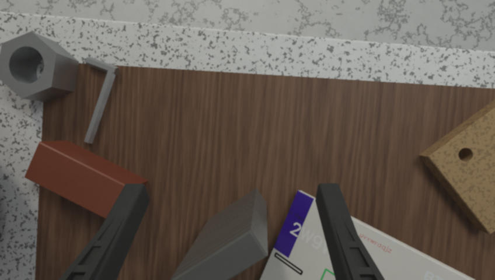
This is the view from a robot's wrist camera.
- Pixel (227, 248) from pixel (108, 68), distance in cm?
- ~15 cm
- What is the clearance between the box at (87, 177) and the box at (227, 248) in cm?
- ~5 cm
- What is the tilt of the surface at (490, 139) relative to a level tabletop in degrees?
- ~0 deg
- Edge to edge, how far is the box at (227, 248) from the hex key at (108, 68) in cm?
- ~10 cm
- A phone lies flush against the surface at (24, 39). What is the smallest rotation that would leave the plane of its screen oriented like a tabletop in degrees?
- ~0 deg
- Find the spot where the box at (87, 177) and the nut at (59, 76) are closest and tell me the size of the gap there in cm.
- ~3 cm
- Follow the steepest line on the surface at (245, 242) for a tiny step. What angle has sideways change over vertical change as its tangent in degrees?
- ~90 deg
